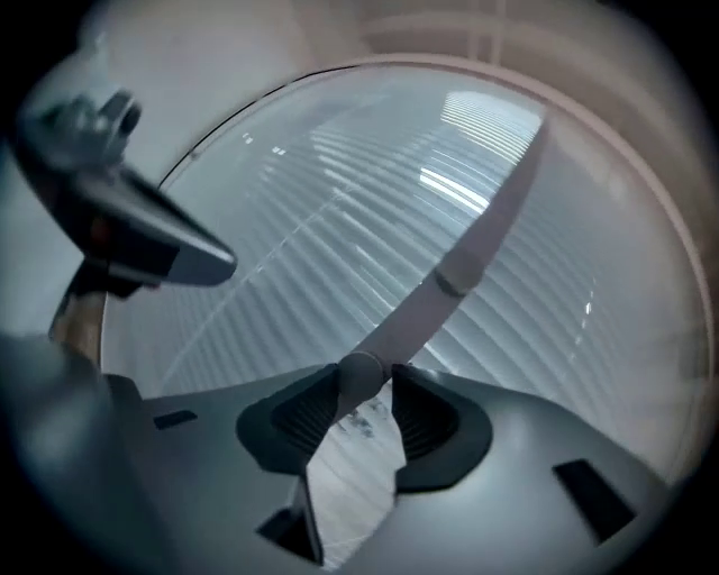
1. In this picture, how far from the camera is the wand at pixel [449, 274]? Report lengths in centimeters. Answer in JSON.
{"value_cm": 10.6}
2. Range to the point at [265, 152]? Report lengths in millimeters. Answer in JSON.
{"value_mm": 334}
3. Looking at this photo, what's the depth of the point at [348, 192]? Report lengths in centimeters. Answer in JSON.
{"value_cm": 21.1}
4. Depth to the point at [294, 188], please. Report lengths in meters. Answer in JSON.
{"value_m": 0.238}
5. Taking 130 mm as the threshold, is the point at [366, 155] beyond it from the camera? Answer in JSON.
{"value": true}
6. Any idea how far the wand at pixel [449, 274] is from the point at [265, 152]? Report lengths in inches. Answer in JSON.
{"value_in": 19.9}
